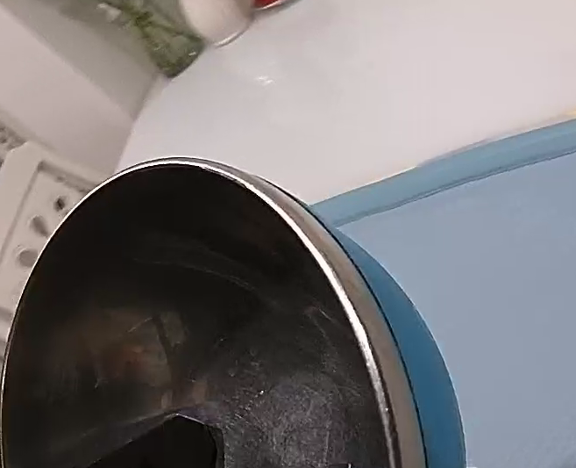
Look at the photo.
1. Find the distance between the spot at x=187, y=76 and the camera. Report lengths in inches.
About 35.2 in.
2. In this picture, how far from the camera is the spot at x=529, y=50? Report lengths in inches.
About 17.3 in.
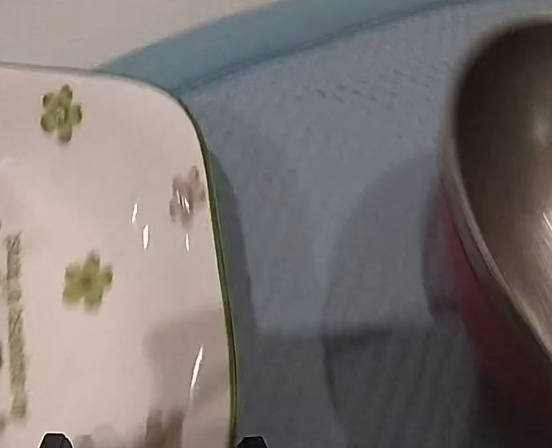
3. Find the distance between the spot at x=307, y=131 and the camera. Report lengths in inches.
About 6.1 in.
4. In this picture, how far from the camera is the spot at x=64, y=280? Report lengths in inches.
About 5.0 in.
